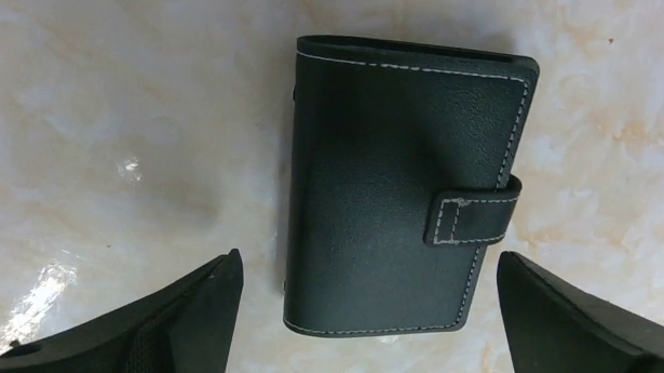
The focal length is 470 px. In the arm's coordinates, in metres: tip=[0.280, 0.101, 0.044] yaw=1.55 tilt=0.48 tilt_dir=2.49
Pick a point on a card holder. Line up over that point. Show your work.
Card holder: pixel (398, 186)
Spot straight below the gripper: (360, 249)
Offset right in the picture ~ 0.012 m
Offset up in the picture ~ 0.022 m
Picture right, in the arm's axes = (cos(yaw), sin(yaw)) = (cos(1.55), sin(1.55)) = (0.021, 1.000)
Picture up, in the arm's axes = (-sin(yaw), cos(yaw)) = (-1.000, 0.021)
Move = offset right * picture right + offset up * picture up = 0.012 * (0.021, 1.000) + 0.022 * (-1.000, 0.021) = (-0.022, 0.012) m
New position = tip + move = (0.280, 0.101) + (-0.022, 0.012) = (0.258, 0.113) m
Length of the move = sqrt((-0.022)**2 + 0.012**2) = 0.025 m
Lined up to begin with (within 0.02 m)? 0.025 >= 0.02, so no
